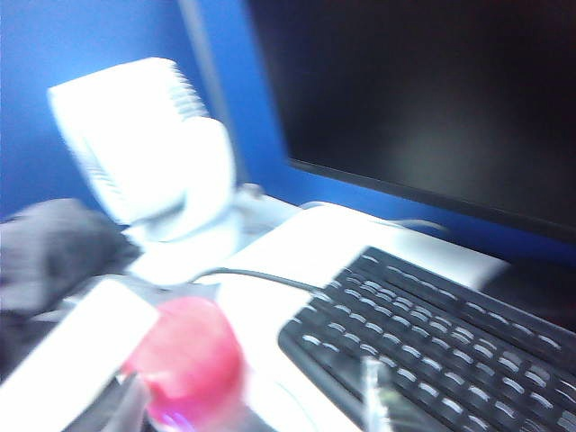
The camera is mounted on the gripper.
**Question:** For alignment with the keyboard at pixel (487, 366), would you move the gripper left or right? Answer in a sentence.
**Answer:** To grasp the keyboard at pixel (487, 366), the jaws have to slide right.

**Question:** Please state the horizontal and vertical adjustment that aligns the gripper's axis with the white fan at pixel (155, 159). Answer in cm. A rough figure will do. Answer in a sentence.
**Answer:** To line the gripper up with the white fan at pixel (155, 159) in its own frame, it should move 16 cm left and 12 cm down.

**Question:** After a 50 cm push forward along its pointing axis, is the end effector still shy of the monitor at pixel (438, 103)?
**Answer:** No

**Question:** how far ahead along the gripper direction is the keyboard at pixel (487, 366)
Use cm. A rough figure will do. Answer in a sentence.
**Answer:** To be level with the keyboard at pixel (487, 366), the gripper must still advance 14 cm.

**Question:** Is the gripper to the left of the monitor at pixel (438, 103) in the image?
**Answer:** Yes

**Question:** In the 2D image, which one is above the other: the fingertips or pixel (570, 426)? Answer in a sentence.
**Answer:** The fingertips appear above pixel (570, 426) in the 2D image.

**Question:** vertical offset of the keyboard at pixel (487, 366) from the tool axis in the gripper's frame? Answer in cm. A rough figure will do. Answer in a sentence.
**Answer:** For the arm to point straight at the keyboard at pixel (487, 366), its up/down shift in gripper coordinates is 17 cm down.

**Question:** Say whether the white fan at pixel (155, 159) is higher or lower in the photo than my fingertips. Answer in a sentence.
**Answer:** In the photo, the white fan at pixel (155, 159) appears higher than the fingertips.

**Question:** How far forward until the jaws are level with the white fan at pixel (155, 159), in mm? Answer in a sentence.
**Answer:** Along where the gripper points, the separation between its tips and the white fan at pixel (155, 159) is 382 mm.

